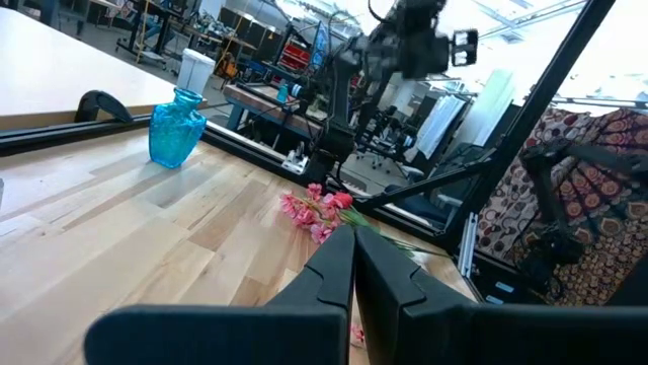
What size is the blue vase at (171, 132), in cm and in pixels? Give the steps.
True size ≈ 13.1 cm
Edge pixels: (157, 162), (192, 91)
Size in the image = √((192 - 157)² + (162 - 91)²) = 79 px
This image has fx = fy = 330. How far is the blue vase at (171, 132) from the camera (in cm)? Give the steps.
Distance = focal length · true size / size in the image = 330 · 13.1 / 79 = 54.7 cm
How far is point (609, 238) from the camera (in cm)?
203.4
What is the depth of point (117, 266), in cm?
31.7
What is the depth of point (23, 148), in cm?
41.4
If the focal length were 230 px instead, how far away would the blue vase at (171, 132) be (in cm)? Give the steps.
Distance = focal length · true size / size in the image = 230 · 13.1 / 79 = 38.1 cm
